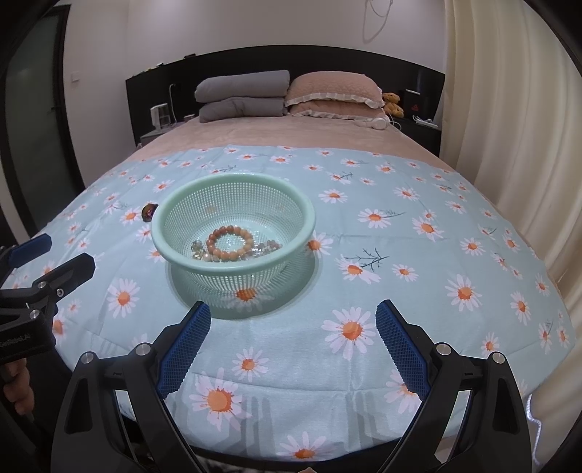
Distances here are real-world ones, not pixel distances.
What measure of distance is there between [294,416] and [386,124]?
1.351 meters

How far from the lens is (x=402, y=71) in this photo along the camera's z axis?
1.296 metres

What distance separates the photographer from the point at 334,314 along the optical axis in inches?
9.55

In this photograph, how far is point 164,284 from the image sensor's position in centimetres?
26.6

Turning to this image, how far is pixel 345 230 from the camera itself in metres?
0.361

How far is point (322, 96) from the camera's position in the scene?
4.026ft

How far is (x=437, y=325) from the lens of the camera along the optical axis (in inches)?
8.60

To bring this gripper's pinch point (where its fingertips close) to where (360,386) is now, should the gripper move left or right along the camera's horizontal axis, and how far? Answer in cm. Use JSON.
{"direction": "right", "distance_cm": 6.8}

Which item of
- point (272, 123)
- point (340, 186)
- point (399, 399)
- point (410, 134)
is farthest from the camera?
point (410, 134)

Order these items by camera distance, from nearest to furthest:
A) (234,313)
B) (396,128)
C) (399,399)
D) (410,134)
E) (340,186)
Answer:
1. (399,399)
2. (234,313)
3. (340,186)
4. (396,128)
5. (410,134)

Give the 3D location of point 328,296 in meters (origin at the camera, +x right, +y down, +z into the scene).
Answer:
(0.046, 0.066, 0.263)

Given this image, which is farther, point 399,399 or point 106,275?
point 106,275

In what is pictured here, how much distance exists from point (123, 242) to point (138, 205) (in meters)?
0.142

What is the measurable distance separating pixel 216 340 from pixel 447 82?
77.46 inches

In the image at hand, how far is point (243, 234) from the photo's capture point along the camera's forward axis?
33.9cm

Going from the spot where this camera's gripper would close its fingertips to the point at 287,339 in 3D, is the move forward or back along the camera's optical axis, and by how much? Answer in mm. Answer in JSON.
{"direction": "forward", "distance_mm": 91}

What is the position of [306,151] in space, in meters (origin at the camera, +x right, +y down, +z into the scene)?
(0.049, -0.285, 0.667)

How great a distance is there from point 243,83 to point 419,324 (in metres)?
1.547

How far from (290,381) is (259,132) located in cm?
94.4

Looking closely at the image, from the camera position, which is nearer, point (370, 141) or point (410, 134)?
point (370, 141)

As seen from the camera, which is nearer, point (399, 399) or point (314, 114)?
point (399, 399)

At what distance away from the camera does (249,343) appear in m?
0.217

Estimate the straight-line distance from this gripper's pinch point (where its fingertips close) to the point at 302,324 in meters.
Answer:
0.118

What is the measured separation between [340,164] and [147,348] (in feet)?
2.024

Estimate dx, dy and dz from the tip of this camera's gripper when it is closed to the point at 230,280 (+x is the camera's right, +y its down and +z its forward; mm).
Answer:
(-65, 4, 100)

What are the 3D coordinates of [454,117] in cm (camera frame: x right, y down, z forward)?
(116.9, -89.3, 108.8)

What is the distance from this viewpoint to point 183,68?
1356mm
